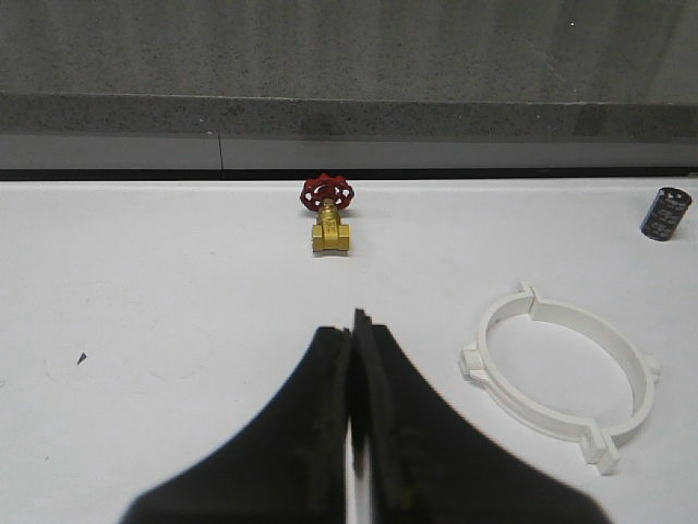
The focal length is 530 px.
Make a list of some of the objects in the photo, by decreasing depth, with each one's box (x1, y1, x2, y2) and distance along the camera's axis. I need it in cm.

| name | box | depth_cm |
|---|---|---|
| black cylinder | [641, 187, 691, 241] | 51.2 |
| brass valve | [312, 199, 350, 251] | 48.3 |
| white plastic ring | [460, 282, 660, 474] | 34.2 |

